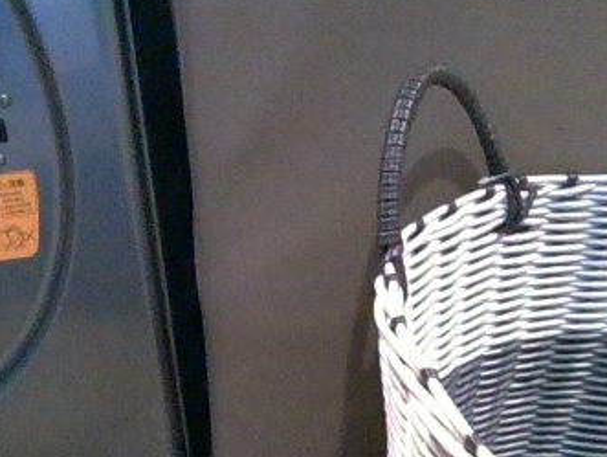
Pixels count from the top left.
Question: depth from camera for the surface at (213, 200)
Answer: 505 mm

Question: distance camera the surface at (488, 180)
Answer: 472 mm

Question: Range to the surface at (173, 316)?
Answer: 542 mm

Question: Checking: how far is the surface at (409, 35) from my camera right now?
Answer: 443 mm

Question: i need the depth for the surface at (109, 217)
Answer: 493 mm

Question: How far from the camera would you say the surface at (138, 83) is?
Answer: 471 mm

Question: What's the distance from my viewpoint to the surface at (512, 92)?
Answer: 456 mm

